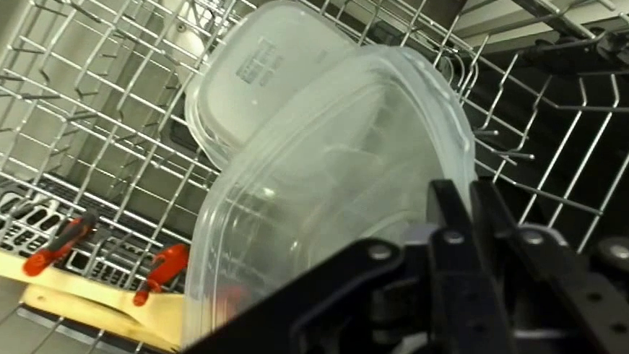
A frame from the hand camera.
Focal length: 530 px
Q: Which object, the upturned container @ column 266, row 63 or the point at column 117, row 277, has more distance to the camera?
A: The point at column 117, row 277.
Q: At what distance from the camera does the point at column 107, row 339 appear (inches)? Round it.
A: 24 inches.
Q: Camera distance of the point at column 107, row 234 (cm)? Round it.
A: 59 centimeters.
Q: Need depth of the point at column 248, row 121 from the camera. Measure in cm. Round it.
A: 46 centimeters.
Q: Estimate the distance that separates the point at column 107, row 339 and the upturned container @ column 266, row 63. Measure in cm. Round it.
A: 37 centimeters.
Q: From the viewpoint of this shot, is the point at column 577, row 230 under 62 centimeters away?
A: Yes.
